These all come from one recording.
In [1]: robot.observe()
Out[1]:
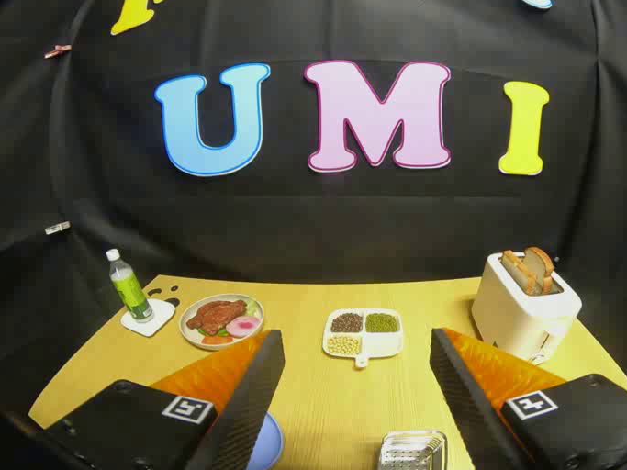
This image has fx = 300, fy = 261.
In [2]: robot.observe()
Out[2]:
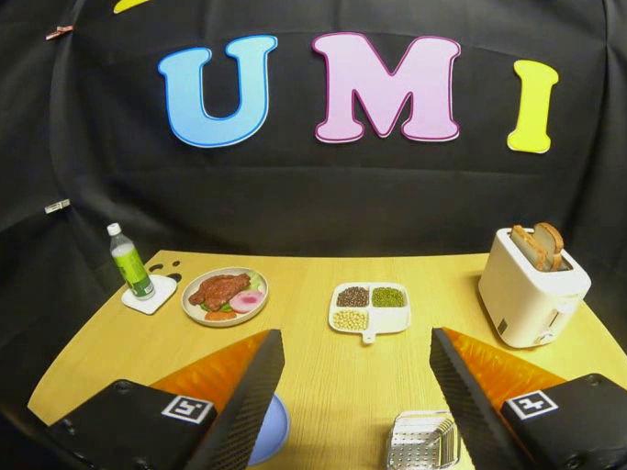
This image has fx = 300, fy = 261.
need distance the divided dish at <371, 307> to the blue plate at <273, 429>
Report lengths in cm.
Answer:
33.7 cm
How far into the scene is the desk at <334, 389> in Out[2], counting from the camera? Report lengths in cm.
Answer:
41.8 cm
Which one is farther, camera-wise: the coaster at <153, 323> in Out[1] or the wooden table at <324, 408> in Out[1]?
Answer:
the coaster
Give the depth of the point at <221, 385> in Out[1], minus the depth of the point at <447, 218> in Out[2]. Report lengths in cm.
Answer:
-66.4 cm
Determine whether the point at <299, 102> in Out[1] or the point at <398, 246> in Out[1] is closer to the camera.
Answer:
the point at <299, 102> in Out[1]
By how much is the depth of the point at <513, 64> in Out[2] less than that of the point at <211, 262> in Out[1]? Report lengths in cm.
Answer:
36.5 cm
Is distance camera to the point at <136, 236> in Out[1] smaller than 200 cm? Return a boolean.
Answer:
true
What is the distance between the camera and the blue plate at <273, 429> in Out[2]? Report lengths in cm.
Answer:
34.6 cm
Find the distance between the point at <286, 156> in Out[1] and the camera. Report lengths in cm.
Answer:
71.7 cm
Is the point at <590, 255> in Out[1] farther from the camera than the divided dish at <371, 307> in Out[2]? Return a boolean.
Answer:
true
